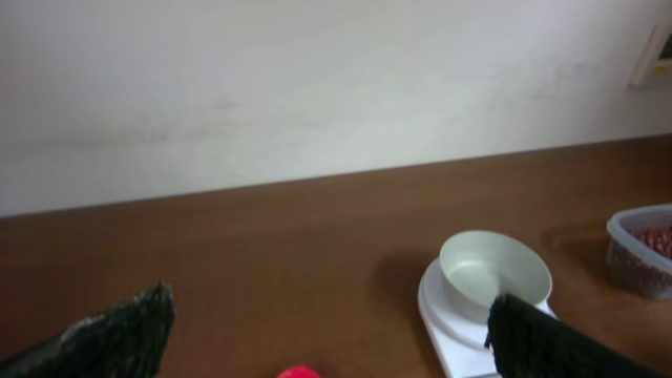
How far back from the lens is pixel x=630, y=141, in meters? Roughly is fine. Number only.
0.83
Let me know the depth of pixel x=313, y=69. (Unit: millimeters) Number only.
603
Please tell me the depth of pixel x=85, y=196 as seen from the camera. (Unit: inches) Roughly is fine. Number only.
25
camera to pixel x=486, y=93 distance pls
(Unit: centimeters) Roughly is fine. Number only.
70
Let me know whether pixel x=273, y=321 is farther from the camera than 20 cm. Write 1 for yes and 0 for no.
1
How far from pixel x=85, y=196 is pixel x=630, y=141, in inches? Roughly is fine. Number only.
48
